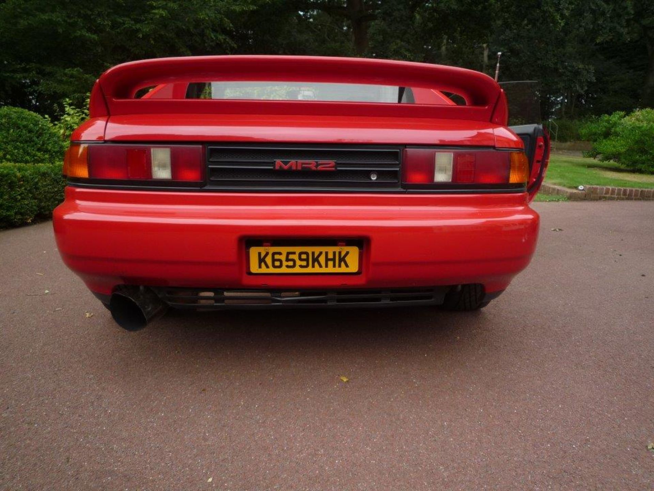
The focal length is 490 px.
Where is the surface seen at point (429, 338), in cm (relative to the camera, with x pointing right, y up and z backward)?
(53, -49, -254)

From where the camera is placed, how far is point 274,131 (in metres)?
1.89

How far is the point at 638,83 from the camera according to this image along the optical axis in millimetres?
30891

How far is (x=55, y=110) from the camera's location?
13.6 metres

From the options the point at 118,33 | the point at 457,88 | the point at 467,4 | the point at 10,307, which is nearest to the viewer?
the point at 457,88

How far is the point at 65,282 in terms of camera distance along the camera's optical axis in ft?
11.6

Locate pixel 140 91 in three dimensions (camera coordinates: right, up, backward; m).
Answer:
(-2.58, 2.12, -6.71)

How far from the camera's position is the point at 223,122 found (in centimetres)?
191

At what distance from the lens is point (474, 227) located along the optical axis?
1.93 metres

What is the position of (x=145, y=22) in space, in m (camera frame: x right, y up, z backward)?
(-5.07, 6.21, -13.56)

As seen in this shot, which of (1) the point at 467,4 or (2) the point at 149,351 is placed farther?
(1) the point at 467,4

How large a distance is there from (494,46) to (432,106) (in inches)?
1150

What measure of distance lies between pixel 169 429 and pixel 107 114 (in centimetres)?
127

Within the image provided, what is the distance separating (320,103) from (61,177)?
5241mm

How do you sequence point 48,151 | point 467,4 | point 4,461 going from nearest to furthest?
point 4,461 < point 48,151 < point 467,4

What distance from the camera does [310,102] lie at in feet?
6.40

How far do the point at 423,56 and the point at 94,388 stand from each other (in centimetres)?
2586

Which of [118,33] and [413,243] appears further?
[118,33]

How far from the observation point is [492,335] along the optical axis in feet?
8.58

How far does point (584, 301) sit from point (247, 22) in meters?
20.7

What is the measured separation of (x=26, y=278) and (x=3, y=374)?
67.1 inches

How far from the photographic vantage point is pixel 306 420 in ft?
5.97
